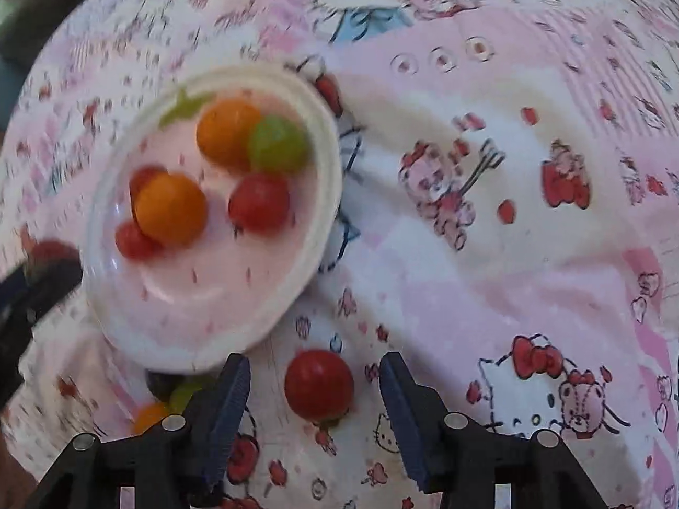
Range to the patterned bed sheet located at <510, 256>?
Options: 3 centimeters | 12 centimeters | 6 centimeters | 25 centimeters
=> 12 centimeters
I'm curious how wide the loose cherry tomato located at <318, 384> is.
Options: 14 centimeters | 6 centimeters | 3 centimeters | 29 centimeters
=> 3 centimeters
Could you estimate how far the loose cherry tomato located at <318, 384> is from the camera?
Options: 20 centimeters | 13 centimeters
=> 13 centimeters
